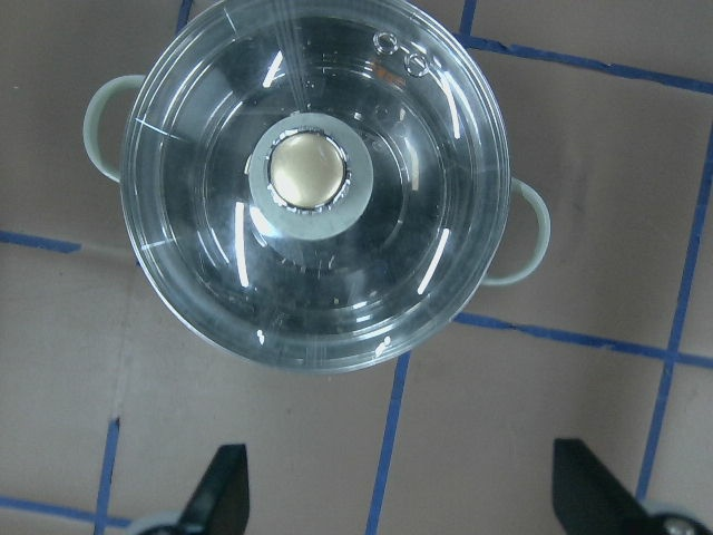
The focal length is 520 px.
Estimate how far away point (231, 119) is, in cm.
38.5
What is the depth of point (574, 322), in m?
0.463
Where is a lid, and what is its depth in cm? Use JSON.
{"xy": [315, 167], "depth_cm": 26.1}
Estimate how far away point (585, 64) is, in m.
0.452
